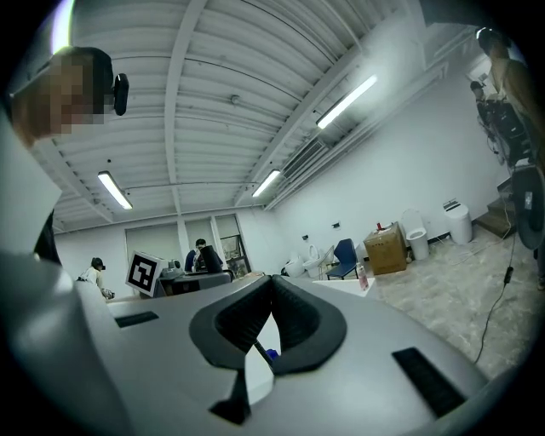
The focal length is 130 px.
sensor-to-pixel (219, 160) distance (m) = 2.21
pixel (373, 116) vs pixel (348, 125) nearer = pixel (373, 116)
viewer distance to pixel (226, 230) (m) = 3.93
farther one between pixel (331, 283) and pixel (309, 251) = pixel (309, 251)
